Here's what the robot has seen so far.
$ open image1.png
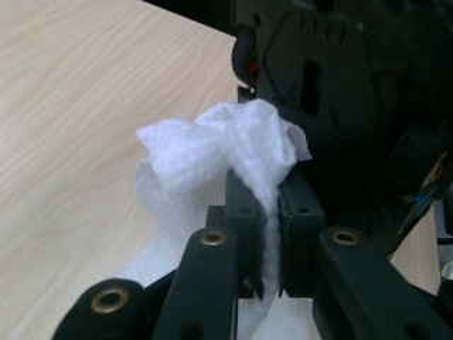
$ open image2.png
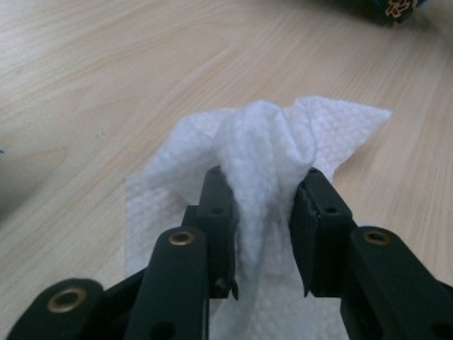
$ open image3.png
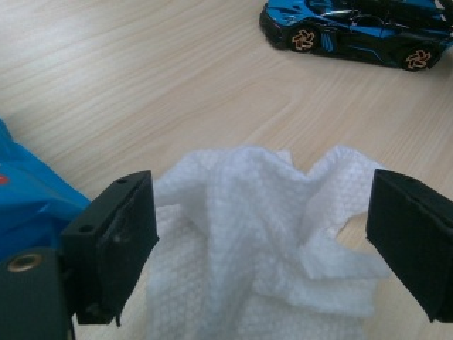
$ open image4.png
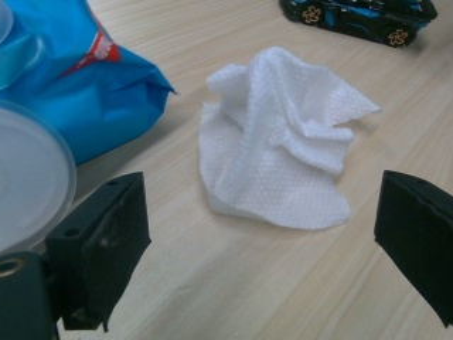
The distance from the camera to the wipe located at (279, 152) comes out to 18.7 cm.
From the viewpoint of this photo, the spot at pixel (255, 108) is 16.8 cm away.
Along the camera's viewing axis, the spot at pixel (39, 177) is 13.3 cm out.
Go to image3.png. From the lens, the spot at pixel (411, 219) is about 7.7 cm away.
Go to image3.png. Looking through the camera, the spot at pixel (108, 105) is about 18.7 cm away.
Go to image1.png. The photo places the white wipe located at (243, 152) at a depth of 9.4 cm.
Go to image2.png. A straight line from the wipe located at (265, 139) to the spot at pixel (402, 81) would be 15.9 cm long.
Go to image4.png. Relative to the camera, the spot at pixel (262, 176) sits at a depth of 18.5 cm.
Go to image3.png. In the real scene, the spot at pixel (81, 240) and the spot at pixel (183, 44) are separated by 19.4 cm, point to point.
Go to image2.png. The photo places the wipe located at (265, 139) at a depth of 9.5 cm.
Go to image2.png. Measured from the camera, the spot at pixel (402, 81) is 20.2 cm away.
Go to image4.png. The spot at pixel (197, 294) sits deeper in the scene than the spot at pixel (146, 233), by 5.7 cm.
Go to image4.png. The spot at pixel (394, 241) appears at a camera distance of 8.8 cm.
